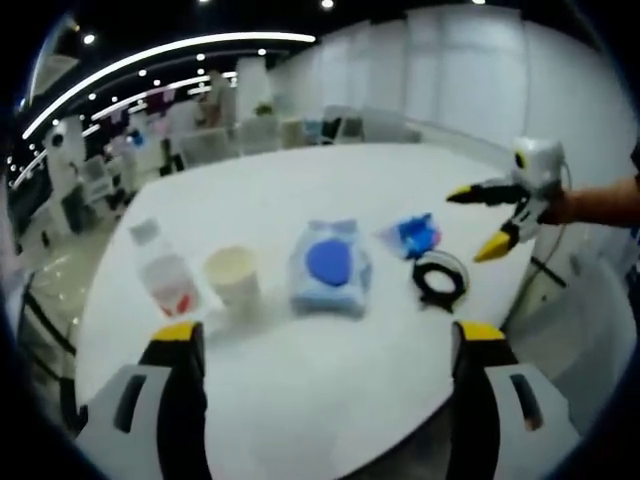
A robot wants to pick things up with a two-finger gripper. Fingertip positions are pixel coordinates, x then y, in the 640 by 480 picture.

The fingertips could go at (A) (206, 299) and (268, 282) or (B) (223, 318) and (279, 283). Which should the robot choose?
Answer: A

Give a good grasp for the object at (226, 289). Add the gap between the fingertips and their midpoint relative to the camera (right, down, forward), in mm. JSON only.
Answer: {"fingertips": [[204, 290], [264, 268]], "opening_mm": 90, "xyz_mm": [-123, 57, 261]}

